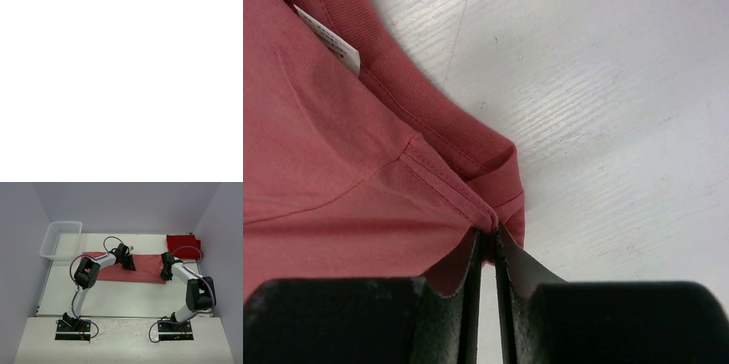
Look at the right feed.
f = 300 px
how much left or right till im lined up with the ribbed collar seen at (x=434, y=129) left by 2.8cm
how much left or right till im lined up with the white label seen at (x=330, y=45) left by 7.0cm
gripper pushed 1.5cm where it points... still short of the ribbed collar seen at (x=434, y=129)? yes
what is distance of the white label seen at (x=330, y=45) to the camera 13.1cm
